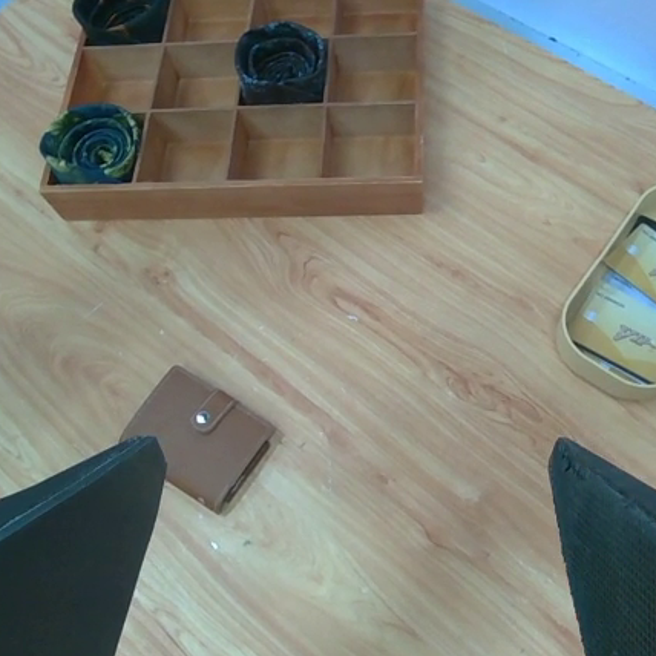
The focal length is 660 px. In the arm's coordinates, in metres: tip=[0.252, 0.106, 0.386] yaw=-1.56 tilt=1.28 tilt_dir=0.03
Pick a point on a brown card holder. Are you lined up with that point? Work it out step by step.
Brown card holder: at (207, 429)
Going straight down, the gripper lands at: (391, 591)
Error right in the picture ≈ -0.145 m
Error up in the picture ≈ 0.121 m
Picture right, in the arm's axes = (cos(yaw), sin(yaw)) = (cos(-1.56), sin(-1.56)) = (0.011, -1.000)
Picture up, in the arm's axes = (-sin(yaw), cos(yaw)) = (1.000, 0.011)
Move = error right · picture right + error up · picture up = -0.145 · (0.011, -1.000) + 0.121 · (1.000, 0.011) = (0.119, 0.146) m
New position = tip + move = (0.252, 0.106) + (0.119, 0.146) = (0.371, 0.252) m
Length of the move = √(0.119² + 0.146²) = 0.188 m
Lined up (within 0.02 m)? 0.188 ≥ 0.02, so no
